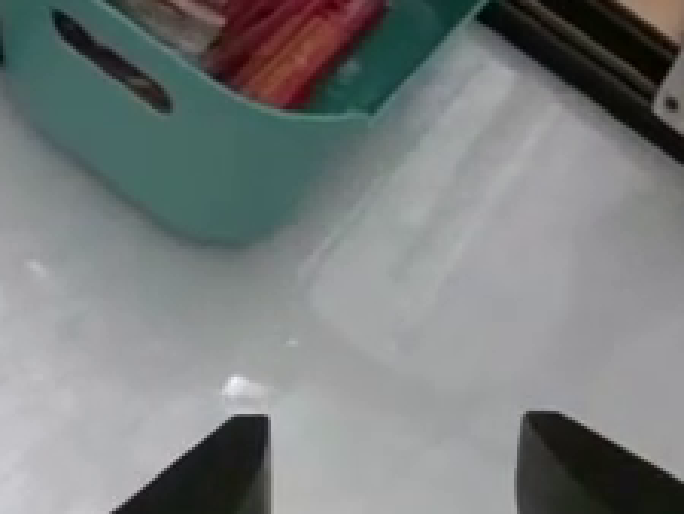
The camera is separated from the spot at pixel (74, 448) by 0.38 m.
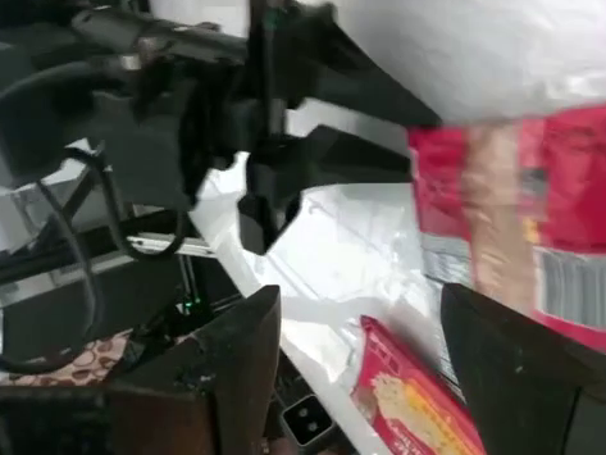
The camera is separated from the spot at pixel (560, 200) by 0.14 m.
